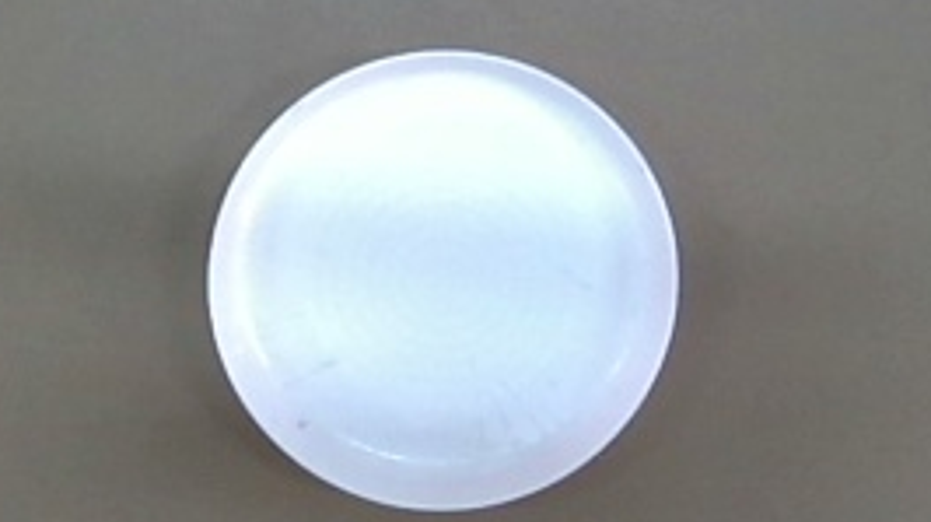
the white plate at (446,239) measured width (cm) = 18.4
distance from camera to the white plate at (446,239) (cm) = 54.2
